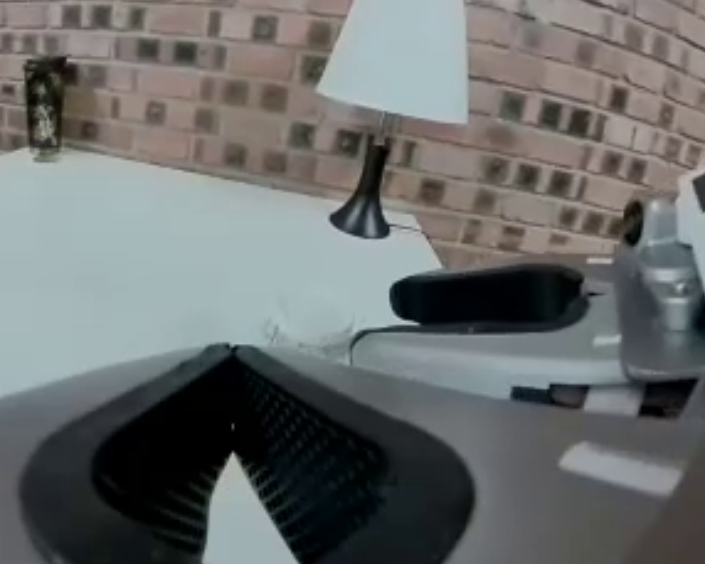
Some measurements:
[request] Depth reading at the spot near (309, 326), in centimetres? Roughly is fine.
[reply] 24
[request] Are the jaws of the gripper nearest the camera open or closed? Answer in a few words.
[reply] Closed, with tips touching
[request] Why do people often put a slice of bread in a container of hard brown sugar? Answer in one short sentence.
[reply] The sugar draws moisture from the bread and becomes soft again.
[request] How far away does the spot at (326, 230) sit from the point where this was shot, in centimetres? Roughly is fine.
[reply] 58
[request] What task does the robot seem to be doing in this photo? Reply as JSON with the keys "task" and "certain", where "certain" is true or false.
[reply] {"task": "possibly reaching toward a clear object on the white table", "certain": false}
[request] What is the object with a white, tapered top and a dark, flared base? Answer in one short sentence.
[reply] It is a table lamp.
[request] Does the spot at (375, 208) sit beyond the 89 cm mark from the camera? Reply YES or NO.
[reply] NO.
